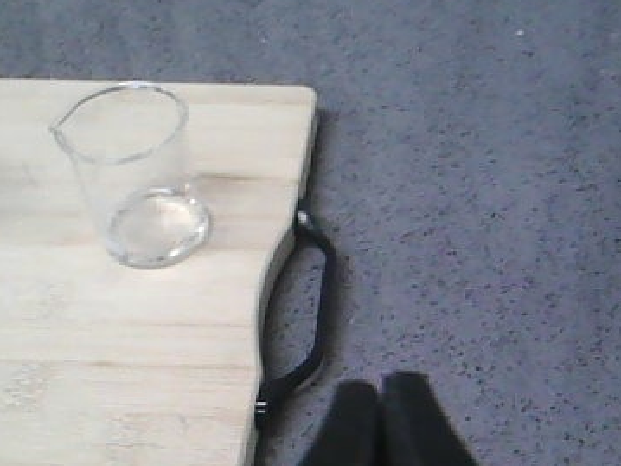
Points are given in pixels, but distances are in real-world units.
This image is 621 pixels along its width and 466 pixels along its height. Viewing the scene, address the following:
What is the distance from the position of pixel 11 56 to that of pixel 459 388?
34.1 cm

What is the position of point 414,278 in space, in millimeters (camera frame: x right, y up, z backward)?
(45, -20, -365)

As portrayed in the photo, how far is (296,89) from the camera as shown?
1.445ft

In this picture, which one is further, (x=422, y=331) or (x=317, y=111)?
(x=317, y=111)

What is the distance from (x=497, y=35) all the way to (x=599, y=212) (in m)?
0.159

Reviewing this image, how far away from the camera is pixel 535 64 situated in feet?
1.555

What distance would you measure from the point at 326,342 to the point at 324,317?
0.038 feet

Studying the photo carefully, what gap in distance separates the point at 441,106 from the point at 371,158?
0.188ft

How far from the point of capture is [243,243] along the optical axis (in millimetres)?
363

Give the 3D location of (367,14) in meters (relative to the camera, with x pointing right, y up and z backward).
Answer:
(0.036, 0.136, -0.524)

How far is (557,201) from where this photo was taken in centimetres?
39.2

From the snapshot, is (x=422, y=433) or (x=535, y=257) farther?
(x=535, y=257)

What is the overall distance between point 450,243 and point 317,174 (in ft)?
0.262

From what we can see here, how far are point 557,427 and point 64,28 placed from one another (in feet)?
1.258

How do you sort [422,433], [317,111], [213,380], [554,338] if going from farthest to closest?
1. [317,111]
2. [554,338]
3. [213,380]
4. [422,433]

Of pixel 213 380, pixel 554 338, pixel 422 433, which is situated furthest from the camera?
pixel 554 338

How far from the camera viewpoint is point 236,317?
334mm

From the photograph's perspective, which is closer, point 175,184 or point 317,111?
point 175,184

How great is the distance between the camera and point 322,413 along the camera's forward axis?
32.1cm

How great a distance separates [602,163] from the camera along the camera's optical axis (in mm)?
409

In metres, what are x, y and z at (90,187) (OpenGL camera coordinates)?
(-0.084, 0.017, -0.336)

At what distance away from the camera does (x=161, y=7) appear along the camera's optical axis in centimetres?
54.4

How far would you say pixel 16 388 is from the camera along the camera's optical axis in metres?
0.320
